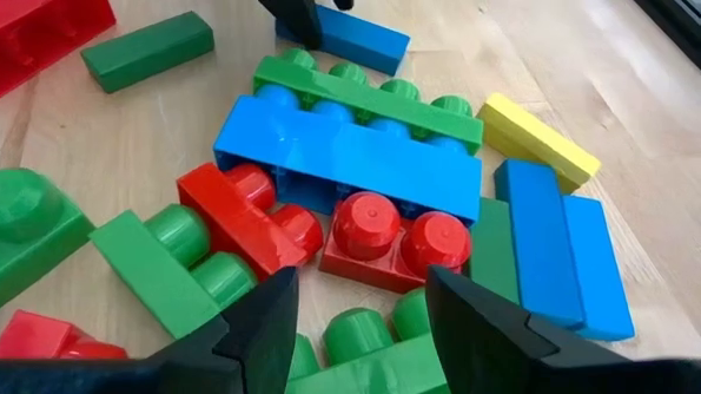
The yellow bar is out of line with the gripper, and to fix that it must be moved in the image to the left.
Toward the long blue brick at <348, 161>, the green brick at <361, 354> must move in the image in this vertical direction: up.
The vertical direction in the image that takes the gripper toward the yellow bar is up.
